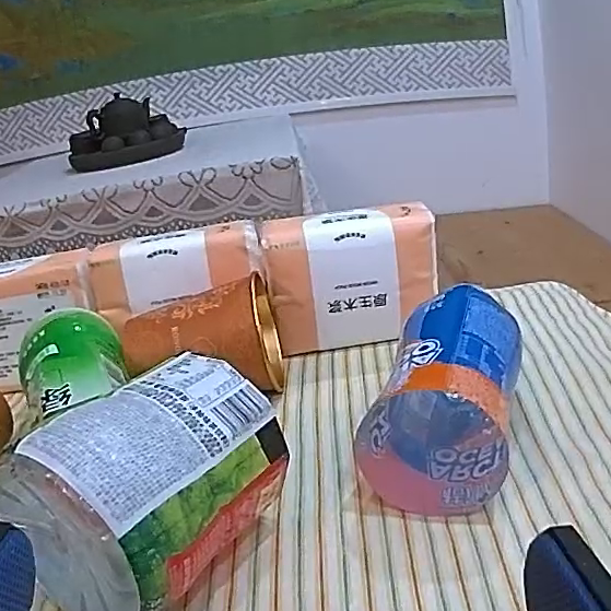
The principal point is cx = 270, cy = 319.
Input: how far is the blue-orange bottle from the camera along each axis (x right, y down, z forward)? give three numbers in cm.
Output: (7.0, 2.6, 27.2)
